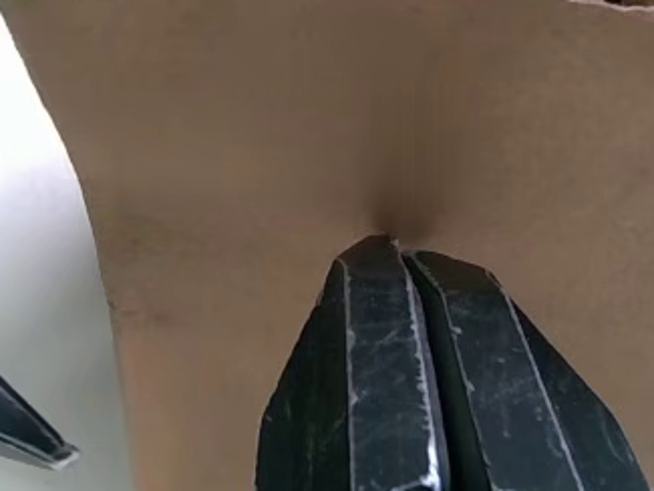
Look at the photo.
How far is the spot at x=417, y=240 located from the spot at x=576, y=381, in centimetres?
Approx. 3.4 cm.
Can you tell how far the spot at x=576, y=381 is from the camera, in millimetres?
Approx. 68 mm.
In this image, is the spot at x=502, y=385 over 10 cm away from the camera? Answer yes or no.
No.
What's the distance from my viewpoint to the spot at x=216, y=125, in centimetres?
Approx. 9.1 cm.
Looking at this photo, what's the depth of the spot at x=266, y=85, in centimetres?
Approx. 8.7 cm.
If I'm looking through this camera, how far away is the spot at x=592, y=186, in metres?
Approx. 0.092 m.
